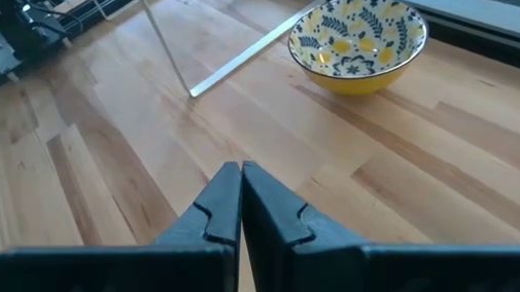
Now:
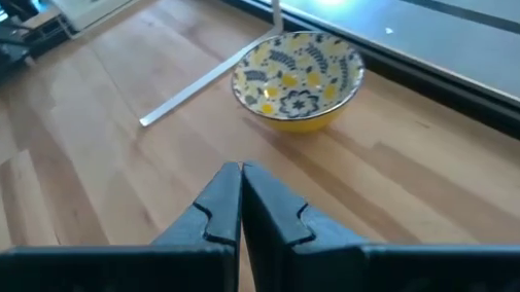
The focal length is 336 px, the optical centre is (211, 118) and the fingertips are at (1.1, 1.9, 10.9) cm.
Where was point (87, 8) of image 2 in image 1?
out of view
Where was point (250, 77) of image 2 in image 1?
[303, 43]
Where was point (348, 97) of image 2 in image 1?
[409, 56]
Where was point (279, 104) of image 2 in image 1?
[332, 70]
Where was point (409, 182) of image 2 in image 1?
[479, 139]
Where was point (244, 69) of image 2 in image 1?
[298, 35]
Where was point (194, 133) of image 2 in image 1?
[245, 101]
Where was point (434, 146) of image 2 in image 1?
[503, 104]
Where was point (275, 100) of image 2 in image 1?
[328, 66]
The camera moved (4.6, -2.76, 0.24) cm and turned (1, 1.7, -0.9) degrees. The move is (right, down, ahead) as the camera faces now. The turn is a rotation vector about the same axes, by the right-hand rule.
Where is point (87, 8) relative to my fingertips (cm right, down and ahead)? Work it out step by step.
Same point in image 1: out of view, so can't triangulate
Depth by eye ~ 29.3 cm
Right of the camera = (x - centre x) * depth / focal length = (87 - 211) * 29.3 / 336 = -10.8 cm
Down from the camera = (y - centre y) * depth / focal length = (8 - 118) * 29.3 / 336 = -9.6 cm
Offset = (right, down, depth) - fingertips = (-10.8, -9.6, 29.3) - (1.1, 1.9, 10.9) = (-11.9, -11.5, 18.4) cm
Between the fingers? no
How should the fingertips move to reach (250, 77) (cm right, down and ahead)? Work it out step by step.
Same point in image 1: (303, 43)
Lens distortion: small
Without the rotation = (303, 43) rotated by (-1, -1.7, 0.9) degrees = (293, 51)
Disparity in x = 293 - 250 = 43 px
Pixels from centre = 293 - 211 = 82 px
Depth = (focal length * move right - pixels from centre * move ahead) / disparity = (336 * 4.6 - 82 * 0.24) / 43 = (1545.6 - 19.68) / 43 = 1525.92 / 43 = 35.5 cm
Right of the camera = (x - centre x) * depth / focal length = (250 - 211) * 35.5 / 336 = 4.1 cm
Down from the camera = (y - centre y) * depth / focal length = (77 - 118) * 35.5 / 336 = -4.3 cm
Offset = (right, down, depth) - fingertips = (4.1, -4.3, 35.5) - (1.1, 1.9, 10.9) = (3.0, -6.2, 24.6) cm
Between the fingers? no
